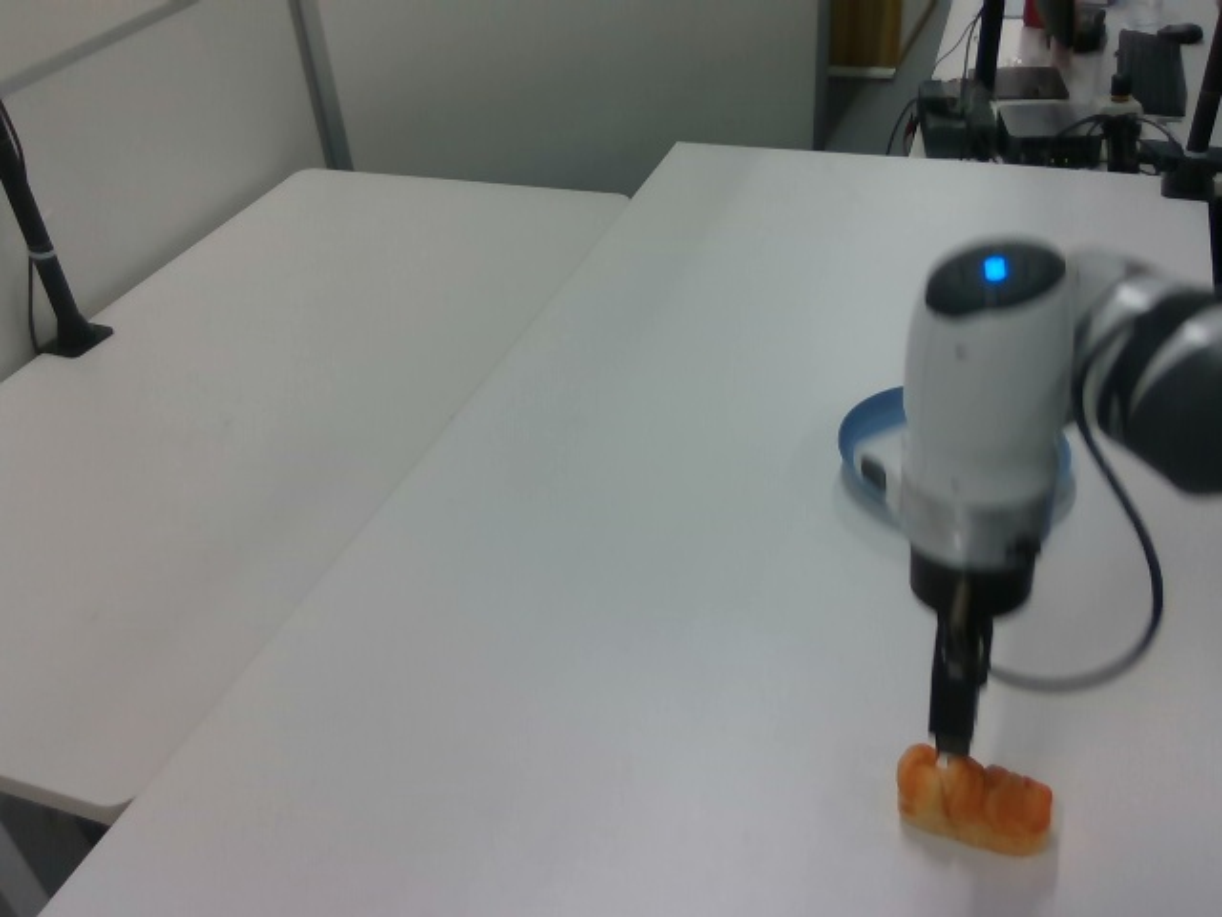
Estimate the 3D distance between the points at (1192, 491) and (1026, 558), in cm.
9.7
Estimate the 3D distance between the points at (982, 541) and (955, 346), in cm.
12.6
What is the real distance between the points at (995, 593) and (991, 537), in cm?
5.1
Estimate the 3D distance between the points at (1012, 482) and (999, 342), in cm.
9.1
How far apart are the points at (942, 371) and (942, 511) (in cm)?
9.1
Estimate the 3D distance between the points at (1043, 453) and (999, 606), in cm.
11.1
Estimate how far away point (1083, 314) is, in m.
0.635
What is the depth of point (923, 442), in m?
0.656
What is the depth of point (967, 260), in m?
0.619
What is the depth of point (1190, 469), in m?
0.594
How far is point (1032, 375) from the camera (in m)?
0.599
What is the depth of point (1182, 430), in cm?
58.6
